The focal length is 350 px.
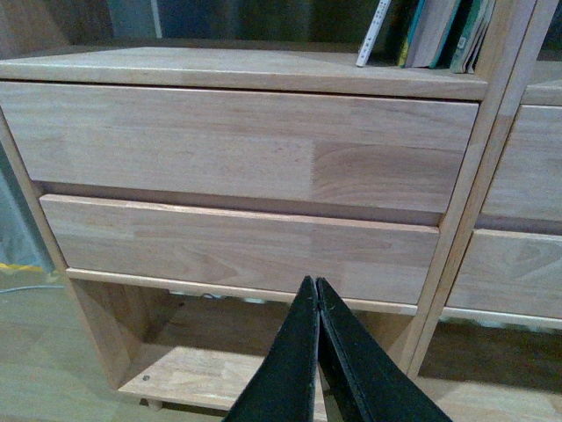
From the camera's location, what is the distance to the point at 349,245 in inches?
18.25

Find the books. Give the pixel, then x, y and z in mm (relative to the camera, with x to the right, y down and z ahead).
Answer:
[430,30], at (165, -203, 381)

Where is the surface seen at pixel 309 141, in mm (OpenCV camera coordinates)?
(32, -83, 393)

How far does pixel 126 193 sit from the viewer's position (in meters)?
0.48

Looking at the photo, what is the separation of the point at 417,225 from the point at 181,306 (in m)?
0.73

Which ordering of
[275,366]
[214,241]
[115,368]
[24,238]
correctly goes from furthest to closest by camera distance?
[24,238] → [115,368] → [214,241] → [275,366]

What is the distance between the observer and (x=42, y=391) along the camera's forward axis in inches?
33.11

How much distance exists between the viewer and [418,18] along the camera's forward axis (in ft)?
1.24

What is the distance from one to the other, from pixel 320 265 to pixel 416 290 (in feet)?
0.46

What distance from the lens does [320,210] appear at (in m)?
0.45

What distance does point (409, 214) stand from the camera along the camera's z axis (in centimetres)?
43.7

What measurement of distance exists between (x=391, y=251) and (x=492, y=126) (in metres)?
0.19

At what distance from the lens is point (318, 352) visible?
0.08 metres

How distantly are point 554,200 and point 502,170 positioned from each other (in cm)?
7.5

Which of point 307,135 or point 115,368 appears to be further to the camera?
point 115,368

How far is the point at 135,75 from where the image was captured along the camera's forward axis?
0.38m

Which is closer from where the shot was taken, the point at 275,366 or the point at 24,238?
the point at 275,366

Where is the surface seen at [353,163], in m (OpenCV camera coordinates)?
(0.083, -0.060, 0.400)
